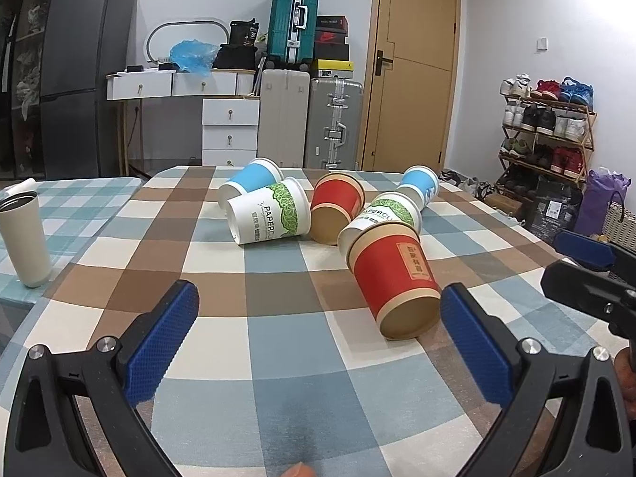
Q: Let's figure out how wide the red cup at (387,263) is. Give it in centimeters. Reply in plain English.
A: The real-world width of the red cup at (387,263) is close to 6.4 centimeters.
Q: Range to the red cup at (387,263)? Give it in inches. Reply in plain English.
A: The z-distance from the camera to the red cup at (387,263) is 9.6 inches.
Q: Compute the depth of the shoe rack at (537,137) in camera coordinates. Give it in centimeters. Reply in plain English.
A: The depth of the shoe rack at (537,137) is 156.8 centimeters.
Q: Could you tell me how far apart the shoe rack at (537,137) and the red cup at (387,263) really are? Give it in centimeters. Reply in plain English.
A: A string stretched from the shoe rack at (537,137) to the red cup at (387,263) would measure 202.6 centimeters.
